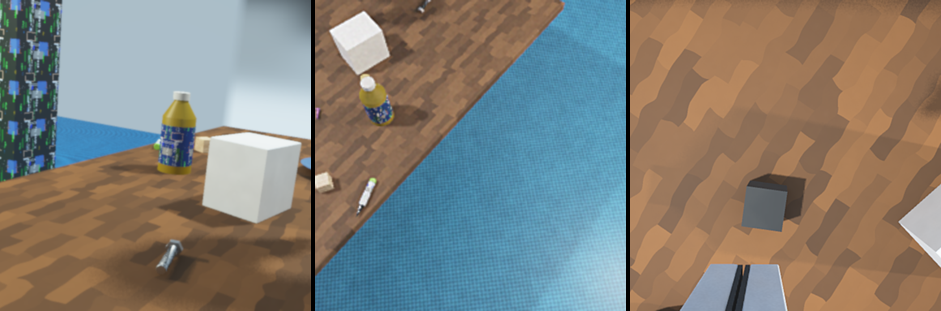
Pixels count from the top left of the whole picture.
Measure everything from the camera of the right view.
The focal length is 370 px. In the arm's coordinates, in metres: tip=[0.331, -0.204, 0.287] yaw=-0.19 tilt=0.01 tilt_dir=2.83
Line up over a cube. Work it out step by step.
Cube: at (764, 206)
Spot straight below the gripper: (771, 172)
Offset right in the image ≈ -0.006 m
Offset up in the image ≈ -0.030 m
Image right, in the arm's axes = (cos(yaw), sin(yaw)) = (cos(-0.19), sin(-0.19)) = (0.982, -0.189)
Image up, in the arm's axes = (-sin(yaw), cos(yaw)) = (0.189, 0.982)
Move = offset right * image right + offset up * image up = -0.006 * (0.982, -0.189) + (-0.030) * (0.189, 0.982) = (-0.012, -0.028) m
New position = tip + move = (0.331, -0.204) + (-0.012, -0.028) = (0.319, -0.232) m
Length of the move = sqrt((-0.012)^2 + (-0.028)^2) = 0.030 m
Already lined up (within 0.02 m)? 0.030 >= 0.02, so no
